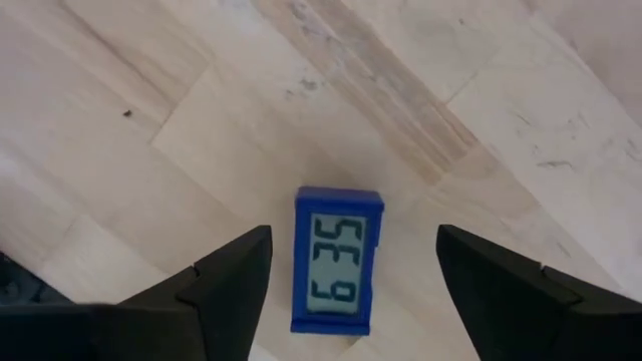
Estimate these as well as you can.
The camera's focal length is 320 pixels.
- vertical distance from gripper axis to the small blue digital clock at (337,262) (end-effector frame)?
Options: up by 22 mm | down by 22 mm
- down by 22 mm
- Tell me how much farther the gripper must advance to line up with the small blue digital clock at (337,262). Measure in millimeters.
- 18 mm
